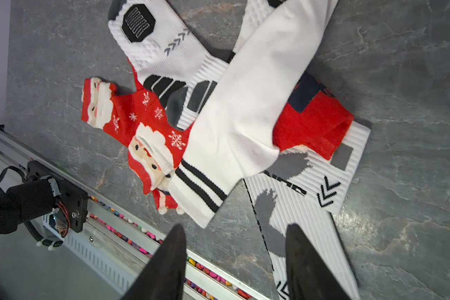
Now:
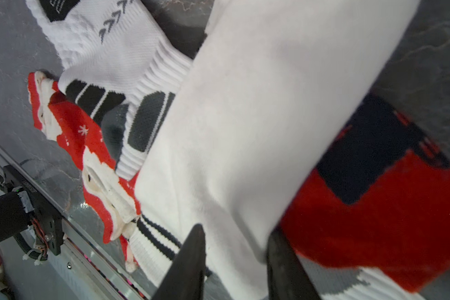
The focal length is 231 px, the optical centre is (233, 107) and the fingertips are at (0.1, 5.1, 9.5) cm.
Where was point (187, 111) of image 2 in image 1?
[228, 85]
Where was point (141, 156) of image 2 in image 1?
[195, 115]
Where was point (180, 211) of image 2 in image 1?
[218, 140]
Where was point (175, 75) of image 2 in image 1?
[217, 71]
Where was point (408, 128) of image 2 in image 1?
[320, 84]
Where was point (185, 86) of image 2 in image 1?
[225, 75]
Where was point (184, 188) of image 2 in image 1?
[224, 124]
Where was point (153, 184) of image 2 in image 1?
[201, 129]
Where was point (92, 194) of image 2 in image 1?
[136, 160]
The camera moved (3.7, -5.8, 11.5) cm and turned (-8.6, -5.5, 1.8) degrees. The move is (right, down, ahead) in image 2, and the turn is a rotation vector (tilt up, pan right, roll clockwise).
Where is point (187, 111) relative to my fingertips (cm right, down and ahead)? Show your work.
In image 1: (228, 85)
Lens distortion: small
Without the rotation = (228, 85) rotated by (8.6, 5.5, -1.8) degrees = (249, 49)
Disparity in x = 249 − 187 = 62 px
Pixels from centre = 249 − 233 = 16 px
Depth = (focal length × move right − pixels from centre × move ahead) ÷ disparity = (231 × 3.7 − 16 × 11.5) ÷ 62 = (854.7 − 184) ÷ 62 = 670.7 ÷ 62 = 10.8 cm
Right of the camera = (x − centre x) × depth ÷ focal length = (187 − 233) × 10.8 ÷ 231 = -2.2 cm
Down from the camera = (y − centre y) × depth ÷ focal length = (111 − 107) × 10.8 ÷ 231 = 0.2 cm
Offset = (right, down, depth) − fingertips = (-2.2, 0.2, 10.8) − (0.1, 5.1, 9.5) = (-2.3, -4.9, 1.3) cm
If I closed now, would that point be between the fingertips? no
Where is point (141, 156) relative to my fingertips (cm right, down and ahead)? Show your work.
In image 1: (195, 115)
Lens distortion: small
Without the rotation = (195, 115) rotated by (8.6, 5.5, -1.8) degrees = (217, 81)
Disparity in x = 217 − 141 = 76 px
Pixels from centre = 217 − 233 = -16 px
Depth = (focal length × move right − pixels from centre × move ahead) ÷ disparity = (231 × 3.7 − (-16) × 11.5) ÷ 76 = (854.7 − (-184)) ÷ 76 = 1038.7 ÷ 76 = 13.7 cm
Right of the camera ≈ -5.5 cm
Down from the camera ≈ 2.7 cm
Offset = (right, down, depth) − fingertips = (-5.5, 2.7, 13.7) − (0.1, 5.1, 9.5) = (-5.6, -2.4, 4.2) cm
If I closed now, would that point be between the fingertips? no
